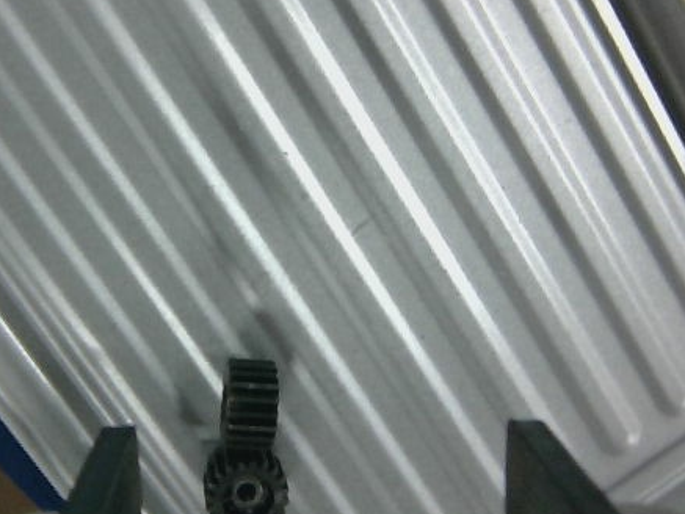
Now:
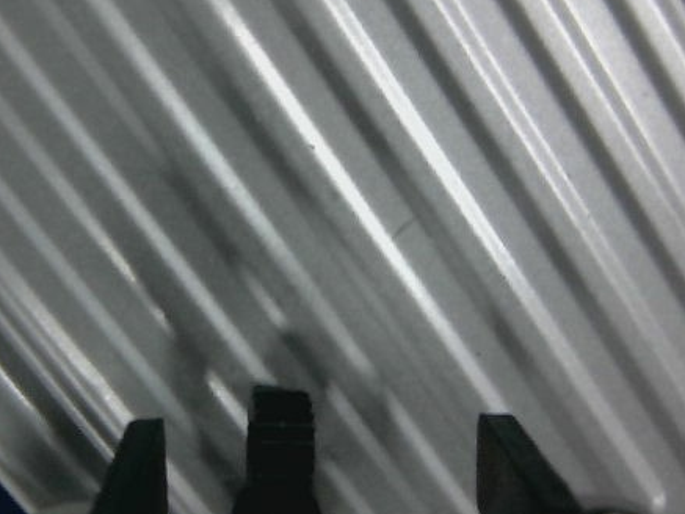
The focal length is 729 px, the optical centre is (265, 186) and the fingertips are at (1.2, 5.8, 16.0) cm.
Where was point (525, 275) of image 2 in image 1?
[464, 270]
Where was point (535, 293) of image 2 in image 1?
[471, 286]
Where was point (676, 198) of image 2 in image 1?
[593, 209]
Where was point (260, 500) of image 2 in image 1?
[231, 456]
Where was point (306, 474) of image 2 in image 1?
[270, 430]
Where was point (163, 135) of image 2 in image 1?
[161, 139]
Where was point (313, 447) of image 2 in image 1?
[277, 411]
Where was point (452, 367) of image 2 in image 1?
[399, 347]
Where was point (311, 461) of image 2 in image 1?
[274, 423]
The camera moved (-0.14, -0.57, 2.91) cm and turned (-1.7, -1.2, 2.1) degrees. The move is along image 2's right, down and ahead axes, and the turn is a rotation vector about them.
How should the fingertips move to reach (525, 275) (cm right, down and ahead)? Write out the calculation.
Match in image 1: (464, 270)
Lens distortion: small
With the camera's turn undone = (464, 270) rotated by (1.7, 1.2, -2.1) degrees = (482, 241)
Disparity in x = 482 − 525 = -43 px
Pixels from centre = 482 − 265 = 217 px
Depth = (focal length × move right − pixels from centre × move ahead) ÷ disparity = (729 × (-0.14) − 217 × 2.91) ÷ (-43) = (-102.06 − 631.47) ÷ (-43) = -733.53 ÷ (-43) = 17.1 cm
Right of the camera = (x − centre x) × depth ÷ focal length = (525 − 265) × 17.1 ÷ 729 = 6.1 cm
Down from the camera = (y − centre y) × depth ÷ focal length = (275 − 186) × 17.1 ÷ 729 = 2.1 cm
From the fingertips = (right, down, depth) − fingertips = (6.1, 2.1, 17.1) − (1.2, 5.8, 16.0) = (4.9, -3.7, 1.1) cm
Between the fingers? no
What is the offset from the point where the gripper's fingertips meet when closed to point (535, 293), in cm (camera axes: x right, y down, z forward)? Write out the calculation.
Match in image 1: (471, 286)
Lens distortion: small
With the camera's turn undone = (471, 286) rotated by (1.7, 1.2, -2.1) degrees = (490, 257)
Disparity in x = 490 − 535 = -45 px
Pixels from centre = 490 − 265 = 225 px
Depth = (focal length × move right − pixels from centre × move ahead) ÷ disparity = (729 × (-0.14) − 225 × 2.91) ÷ (-45) = (-102.06 − 654.75) ÷ (-45) = -756.81 ÷ (-45) = 16.8 cm
Right of the camera = (x − centre x) × depth ÷ focal length = (535 − 265) × 16.8 ÷ 729 = 6.2 cm
Down from the camera = (y − centre y) × depth ÷ focal length = (293 − 186) × 16.8 ÷ 729 = 2.5 cm
From the fingertips = (right, down, depth) − fingertips = (6.2, 2.5, 16.8) − (1.2, 5.8, 16.0) = (5.0, -3.3, 0.8) cm
Between the fingers? no
